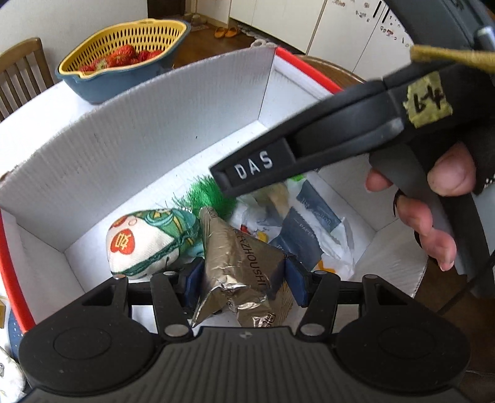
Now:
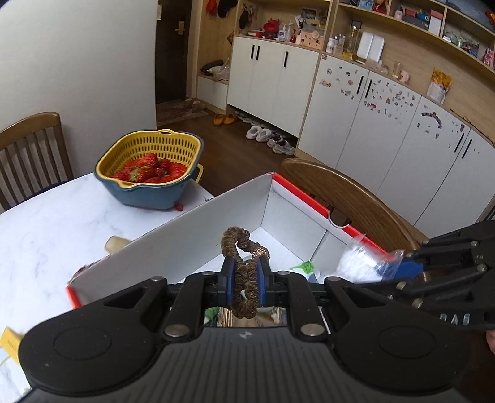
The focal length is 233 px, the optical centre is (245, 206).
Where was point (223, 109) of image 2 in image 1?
[225, 22]
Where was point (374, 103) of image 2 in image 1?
[391, 29]
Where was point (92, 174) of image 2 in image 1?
[64, 82]
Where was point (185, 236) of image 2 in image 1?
[146, 120]
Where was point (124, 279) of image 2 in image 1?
[64, 185]
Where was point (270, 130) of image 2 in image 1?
[275, 44]
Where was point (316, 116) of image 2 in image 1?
[327, 33]
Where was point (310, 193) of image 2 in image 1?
hidden
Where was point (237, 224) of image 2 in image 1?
[224, 110]
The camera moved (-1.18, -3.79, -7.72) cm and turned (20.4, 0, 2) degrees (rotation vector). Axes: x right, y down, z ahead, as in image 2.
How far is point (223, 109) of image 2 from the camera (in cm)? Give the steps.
Same point in image 1: (225, 22)
Lens distortion: too large to triangulate
Depth ≈ 254.7 cm
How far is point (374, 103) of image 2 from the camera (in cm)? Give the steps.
Same point in image 1: (391, 29)
Lens distortion: too large to triangulate
Depth ≈ 134.6 cm
